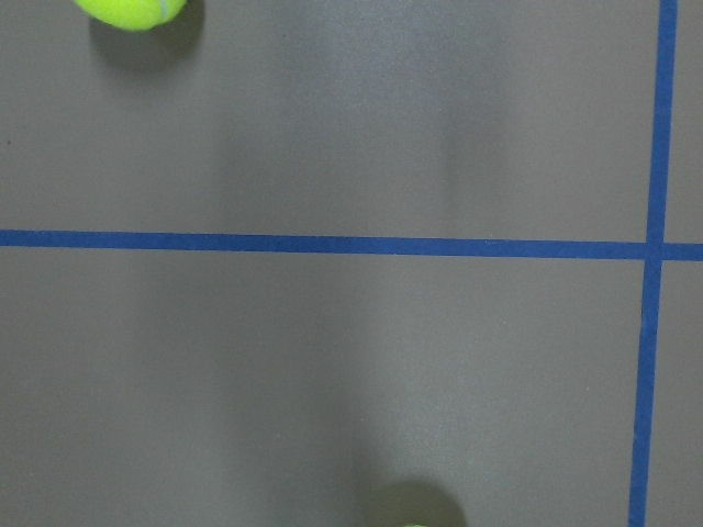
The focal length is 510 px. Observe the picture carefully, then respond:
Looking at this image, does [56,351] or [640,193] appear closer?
[640,193]

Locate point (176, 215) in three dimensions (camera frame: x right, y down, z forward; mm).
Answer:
(-105, -28, 304)

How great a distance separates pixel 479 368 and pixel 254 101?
20.7 cm

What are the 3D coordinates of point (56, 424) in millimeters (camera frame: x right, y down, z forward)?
(-185, 102, 316)

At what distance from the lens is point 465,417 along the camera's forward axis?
30.6cm

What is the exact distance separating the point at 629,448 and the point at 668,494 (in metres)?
0.037

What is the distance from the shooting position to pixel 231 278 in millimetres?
306

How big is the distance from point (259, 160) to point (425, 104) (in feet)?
0.336

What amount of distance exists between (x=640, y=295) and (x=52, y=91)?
1.212ft

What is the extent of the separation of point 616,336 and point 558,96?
0.474 ft

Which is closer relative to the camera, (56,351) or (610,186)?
(610,186)

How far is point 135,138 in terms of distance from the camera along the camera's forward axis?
302mm

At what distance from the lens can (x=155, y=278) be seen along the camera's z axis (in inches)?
12.11

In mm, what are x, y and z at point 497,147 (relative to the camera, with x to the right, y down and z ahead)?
(84, -66, 294)

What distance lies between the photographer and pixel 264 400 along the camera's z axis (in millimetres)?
310

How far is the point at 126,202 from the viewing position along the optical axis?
1.000 ft

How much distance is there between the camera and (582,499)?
0.306 metres

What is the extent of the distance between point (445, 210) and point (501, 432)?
0.452 ft

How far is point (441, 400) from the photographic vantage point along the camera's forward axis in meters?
0.306

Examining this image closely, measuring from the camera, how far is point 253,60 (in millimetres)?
296
